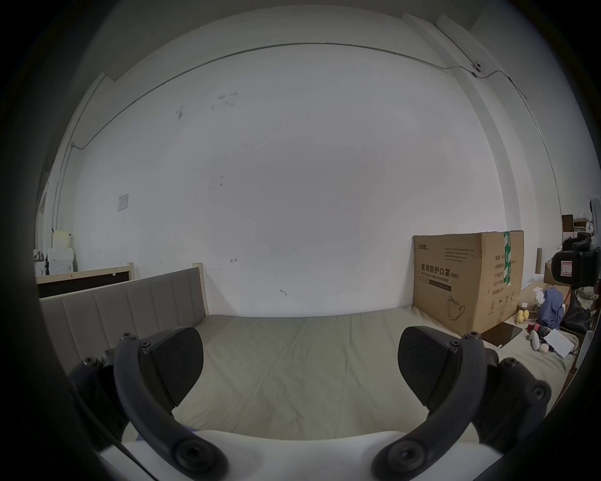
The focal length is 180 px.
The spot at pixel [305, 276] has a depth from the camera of 1125 millimetres.
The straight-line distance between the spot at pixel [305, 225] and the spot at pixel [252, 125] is 891 millimetres.
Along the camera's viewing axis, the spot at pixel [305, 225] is 1127 millimetres out.
